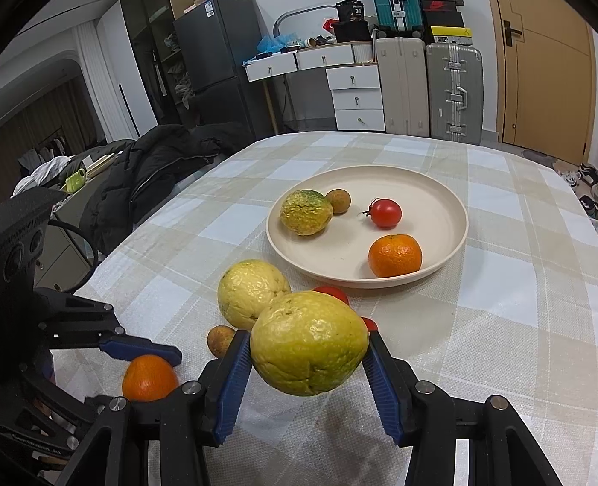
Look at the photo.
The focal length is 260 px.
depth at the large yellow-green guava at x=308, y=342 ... 9 cm.
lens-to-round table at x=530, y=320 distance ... 15 cm.
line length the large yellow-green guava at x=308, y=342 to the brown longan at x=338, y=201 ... 22 cm.
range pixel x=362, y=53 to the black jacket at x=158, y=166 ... 161 cm.
